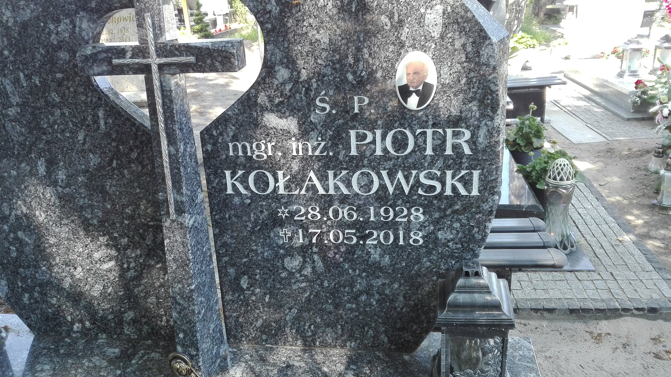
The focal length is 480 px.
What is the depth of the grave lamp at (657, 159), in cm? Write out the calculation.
Edge pixels: (661, 143), (651, 172)
True size ≈ 20.2 cm
Size in pixels = √((661 - 651)² + (172 - 143)²) = 31 px
Depth = focal length · true size / size in pixels = 480 · 20.2 / 31 = 312.8 cm
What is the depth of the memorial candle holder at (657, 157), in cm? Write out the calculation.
Edge pixels: (661, 143), (652, 172)
True size ≈ 20.0 cm
Size in pixels = √((661 - 652)² + (172 - 143)²) = 30 px
Depth = focal length · true size / size in pixels = 480 · 20.0 / 30 = 320.0 cm
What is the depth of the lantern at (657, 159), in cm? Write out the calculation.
Edge pixels: (661, 143), (652, 172)
True size ≈ 20.0 cm
Size in pixels = √((661 - 652)² + (172 - 143)²) = 30 px
Depth = focal length · true size / size in pixels = 480 · 20.0 / 30 = 320.0 cm
